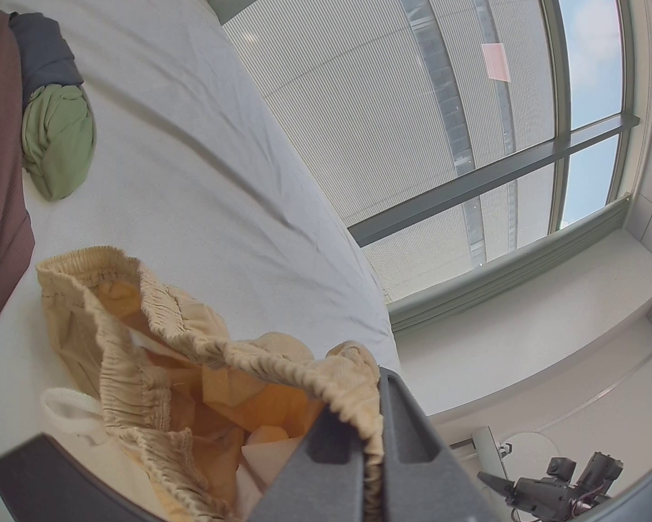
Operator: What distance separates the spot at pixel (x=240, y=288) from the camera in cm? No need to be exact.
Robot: 41
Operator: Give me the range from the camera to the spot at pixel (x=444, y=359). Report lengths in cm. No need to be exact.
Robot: 175
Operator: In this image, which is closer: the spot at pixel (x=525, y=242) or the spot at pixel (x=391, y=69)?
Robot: spot at pixel (x=391, y=69)
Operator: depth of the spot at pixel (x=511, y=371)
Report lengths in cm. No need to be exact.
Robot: 141
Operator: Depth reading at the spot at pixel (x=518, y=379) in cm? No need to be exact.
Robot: 135
